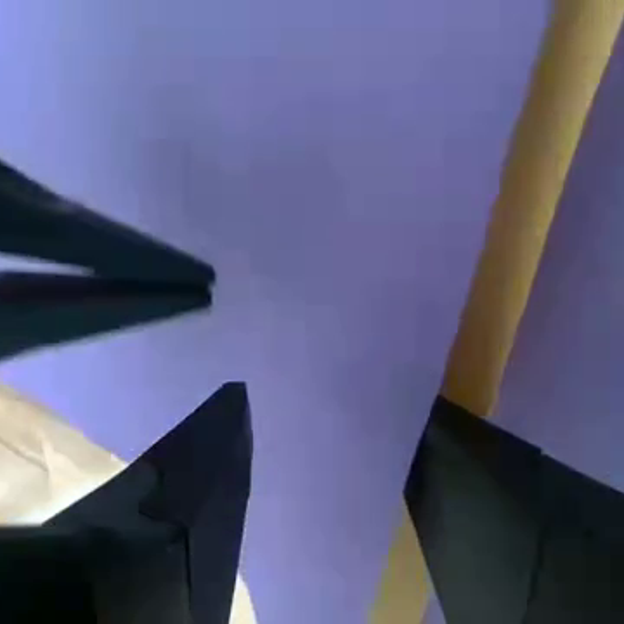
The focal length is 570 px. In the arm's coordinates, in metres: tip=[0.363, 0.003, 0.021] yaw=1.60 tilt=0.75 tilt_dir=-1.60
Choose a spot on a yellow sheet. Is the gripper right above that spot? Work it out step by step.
Yellow sheet: pixel (524, 207)
Where the gripper would land: (403, 371)
Offset right in the picture ≈ 0.022 m
Offset up in the picture ≈ 0.039 m
Picture right, in the arm's axes = (cos(yaw), sin(yaw)) = (cos(1.60), sin(1.60)) = (-0.029, 1.000)
Picture up, in the arm's axes = (-sin(yaw), cos(yaw)) = (-1.000, -0.029)
Move = offset right × picture right + offset up × picture up = 0.022 × (-0.029, 1.000) + 0.039 × (-1.000, -0.029) = (-0.040, 0.021) m
Goal = tip + move = (0.363, 0.003) + (-0.040, 0.021) = (0.323, 0.024) m
Distance to move = √((-0.040)² + 0.021²) = 0.045 m
Lined up (within 0.02 m)? 0.045 ≥ 0.02, so no
